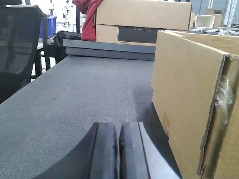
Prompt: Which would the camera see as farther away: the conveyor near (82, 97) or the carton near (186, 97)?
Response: the conveyor

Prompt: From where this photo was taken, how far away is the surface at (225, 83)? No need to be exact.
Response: about 18 cm

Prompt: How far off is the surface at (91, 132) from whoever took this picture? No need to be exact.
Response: about 9 cm

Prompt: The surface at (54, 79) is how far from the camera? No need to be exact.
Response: about 64 cm

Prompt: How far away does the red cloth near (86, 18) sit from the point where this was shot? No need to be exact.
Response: about 95 cm

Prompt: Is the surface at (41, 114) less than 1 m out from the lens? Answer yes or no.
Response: yes

